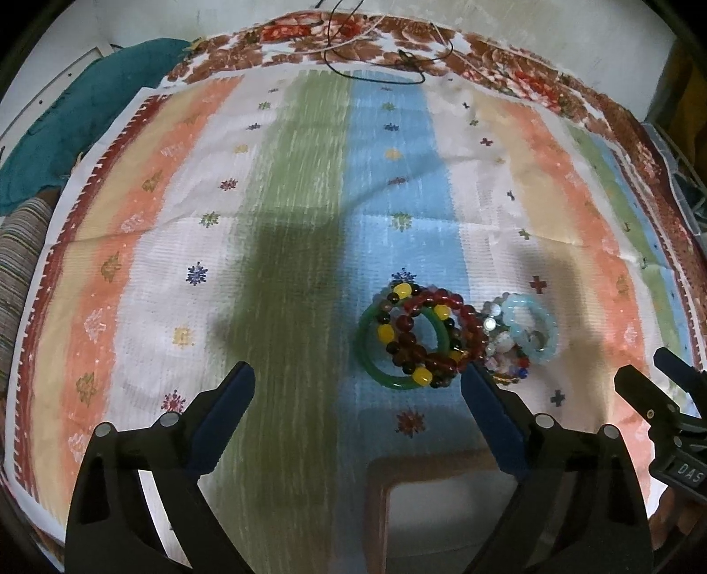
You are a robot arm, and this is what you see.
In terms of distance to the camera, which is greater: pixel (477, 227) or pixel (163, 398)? pixel (477, 227)
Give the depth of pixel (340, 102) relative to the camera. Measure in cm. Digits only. 34.1
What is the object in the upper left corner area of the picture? It appears to be a dark teal cushion or piece of fabric.
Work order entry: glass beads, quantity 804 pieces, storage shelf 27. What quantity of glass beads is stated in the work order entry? 804 pieces
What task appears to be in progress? Possibly sorting or picking up bracelets.
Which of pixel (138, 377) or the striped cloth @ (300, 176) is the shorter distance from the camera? pixel (138, 377)
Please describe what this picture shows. A pile of bracelets lies on a striped, patterned cloth, with dark gripper jaws and a tray with a brownish rim in the foreground.
